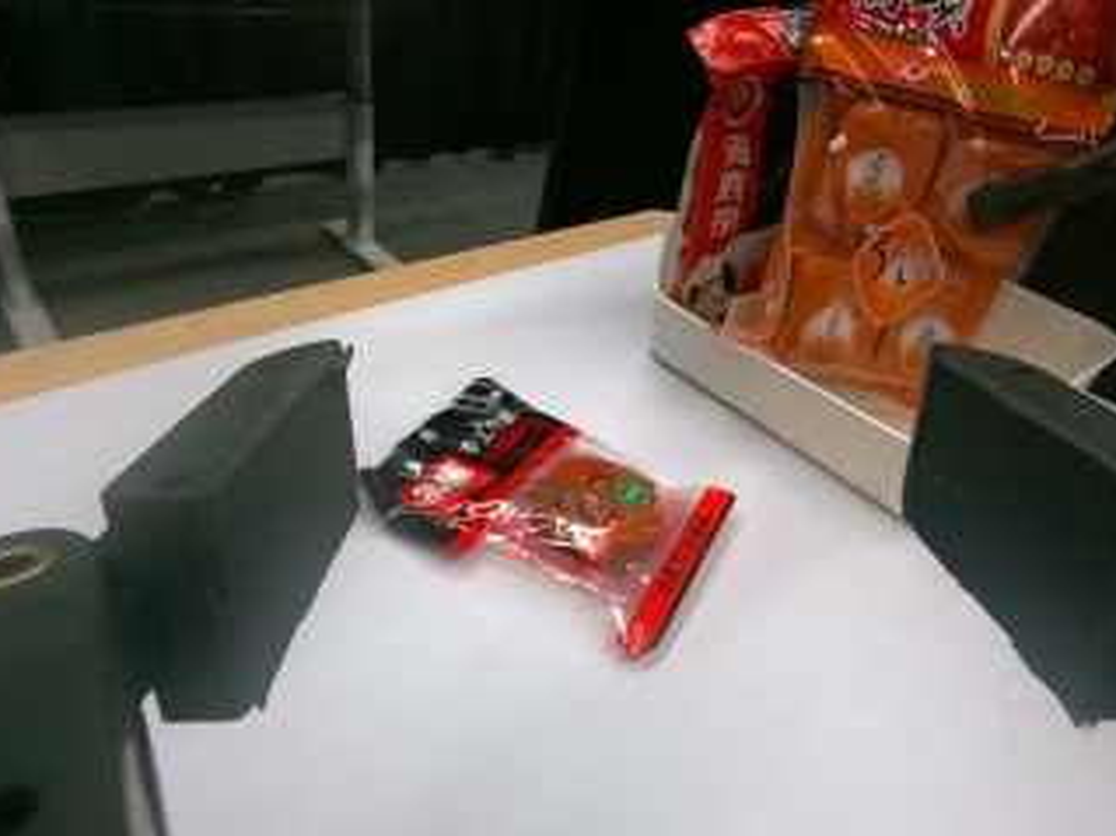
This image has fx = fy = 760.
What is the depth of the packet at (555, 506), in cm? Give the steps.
Physical span: about 15.5 cm
Edges: (414, 431), (692, 580)
Apparent span = sqrt((692 - 414)^2 + (580 - 431)^2) = 315 px
Distance = focal length * physical span / apparent span = 760 * 15.5 / 315 = 37.4 cm
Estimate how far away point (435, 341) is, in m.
0.47
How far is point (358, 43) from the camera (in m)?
1.64
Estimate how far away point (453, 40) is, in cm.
234.9
